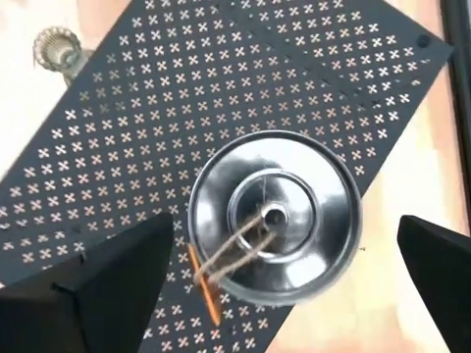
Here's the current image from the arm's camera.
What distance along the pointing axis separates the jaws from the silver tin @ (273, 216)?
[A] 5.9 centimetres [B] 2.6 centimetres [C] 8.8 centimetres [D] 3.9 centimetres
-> B
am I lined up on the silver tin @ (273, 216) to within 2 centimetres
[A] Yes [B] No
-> A
